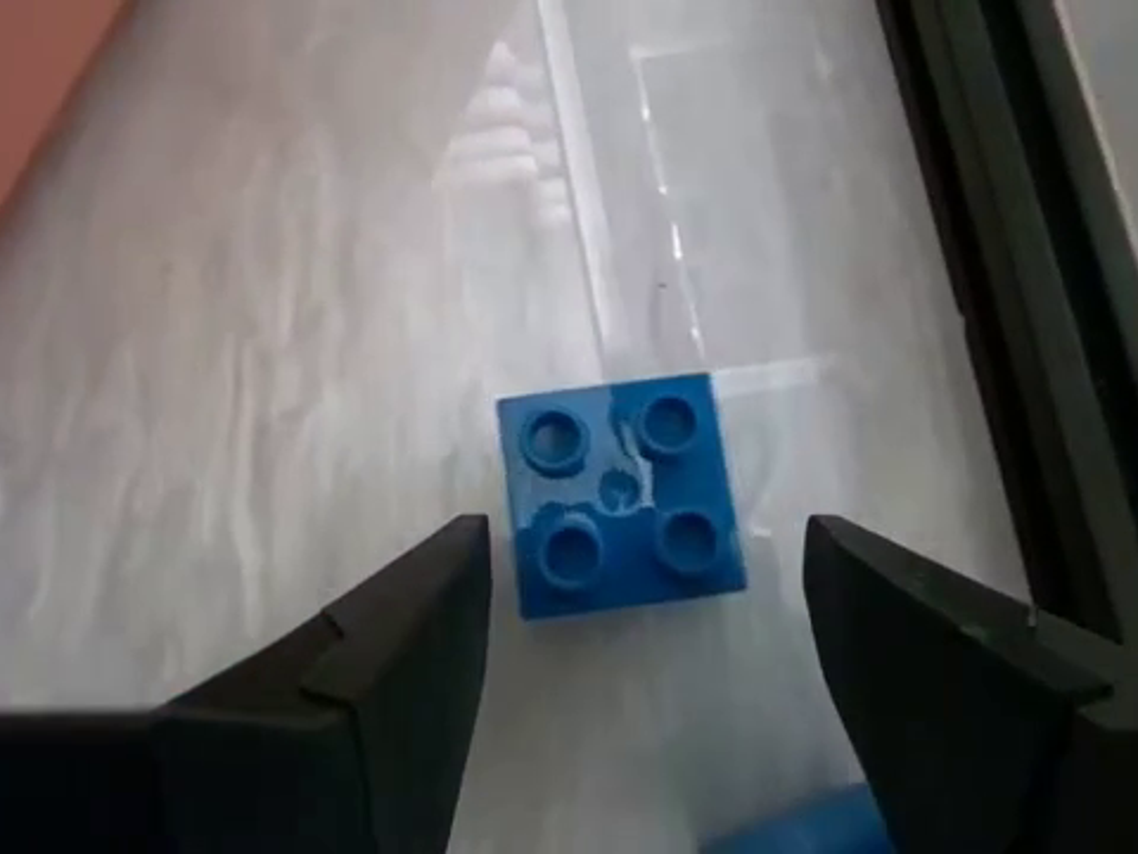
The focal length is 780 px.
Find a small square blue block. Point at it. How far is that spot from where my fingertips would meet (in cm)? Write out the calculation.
Where the fingertips would meet: at (636, 558), depth ≈ 10.9 cm
Small square blue block: at (624, 523), depth ≈ 10.7 cm
Forward = object depth − fingertip depth = 10.7 − 10.9 = -0.2 cm
Right of the fingertips ≈ -0.2 cm
Down from the fingertips ≈ -0.5 cm
Straight-line distance = √(forward² + right² + down²) = √((-0.2)² + (-0.2)² + (-0.5)²) = 0.6 cm
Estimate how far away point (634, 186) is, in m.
0.140
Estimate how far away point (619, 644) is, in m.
0.123
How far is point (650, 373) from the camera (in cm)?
13.2
